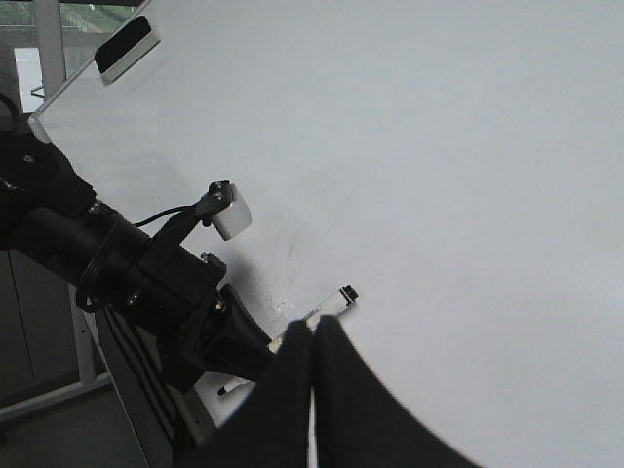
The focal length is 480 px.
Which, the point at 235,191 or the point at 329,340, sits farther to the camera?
the point at 235,191

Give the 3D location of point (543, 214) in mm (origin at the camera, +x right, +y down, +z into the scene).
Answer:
(163, -6, 344)

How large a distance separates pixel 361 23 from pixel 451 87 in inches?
6.56

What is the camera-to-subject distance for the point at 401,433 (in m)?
0.068

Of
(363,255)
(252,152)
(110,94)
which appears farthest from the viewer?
(110,94)

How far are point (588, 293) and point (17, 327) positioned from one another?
4.416ft

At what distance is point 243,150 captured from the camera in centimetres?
54.6

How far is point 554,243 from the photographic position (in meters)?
0.332

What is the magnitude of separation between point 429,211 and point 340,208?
8.5 centimetres

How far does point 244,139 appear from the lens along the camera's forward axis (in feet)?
1.821

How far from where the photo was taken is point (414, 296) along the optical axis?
0.364 meters

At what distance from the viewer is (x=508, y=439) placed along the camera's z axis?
293mm

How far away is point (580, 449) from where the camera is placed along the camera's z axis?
0.895 feet

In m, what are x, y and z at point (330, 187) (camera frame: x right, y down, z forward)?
(0.014, -0.035, 0.458)

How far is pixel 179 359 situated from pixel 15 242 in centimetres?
12.8

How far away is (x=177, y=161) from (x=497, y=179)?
0.387 m

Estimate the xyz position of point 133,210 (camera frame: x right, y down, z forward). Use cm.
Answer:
(-22.8, -1.7, 59.7)

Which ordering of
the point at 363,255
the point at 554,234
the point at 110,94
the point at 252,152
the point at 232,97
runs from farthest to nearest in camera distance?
the point at 110,94, the point at 232,97, the point at 252,152, the point at 363,255, the point at 554,234

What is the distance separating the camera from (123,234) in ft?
1.046

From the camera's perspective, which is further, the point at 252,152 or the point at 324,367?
the point at 252,152

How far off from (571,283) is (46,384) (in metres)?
1.460

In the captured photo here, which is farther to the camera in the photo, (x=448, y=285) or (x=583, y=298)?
(x=448, y=285)

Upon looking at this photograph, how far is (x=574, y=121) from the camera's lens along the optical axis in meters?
0.366
